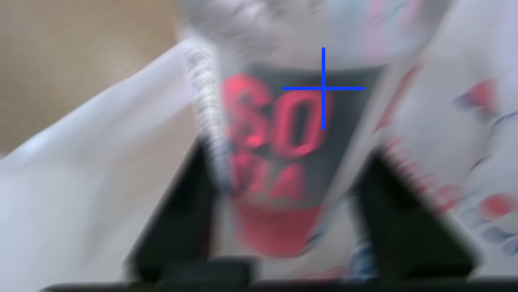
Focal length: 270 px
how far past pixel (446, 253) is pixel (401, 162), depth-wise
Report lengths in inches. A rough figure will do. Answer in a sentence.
Pixel (401, 162) sits 5in further back.
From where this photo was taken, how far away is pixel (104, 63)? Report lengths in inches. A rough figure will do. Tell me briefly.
Roughly 10in.
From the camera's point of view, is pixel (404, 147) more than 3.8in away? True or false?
True.
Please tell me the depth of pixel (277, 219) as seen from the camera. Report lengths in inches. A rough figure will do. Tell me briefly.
Approximately 4in.
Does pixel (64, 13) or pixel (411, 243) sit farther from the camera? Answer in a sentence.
That would be pixel (64, 13).
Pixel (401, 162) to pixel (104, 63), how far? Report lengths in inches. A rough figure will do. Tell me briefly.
Around 11in, point to point.
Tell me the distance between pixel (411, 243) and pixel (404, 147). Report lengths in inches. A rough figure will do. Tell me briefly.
Best guess: 5in.
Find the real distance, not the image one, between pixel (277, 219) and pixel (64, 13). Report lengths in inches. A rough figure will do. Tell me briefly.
Somewhere around 14in.
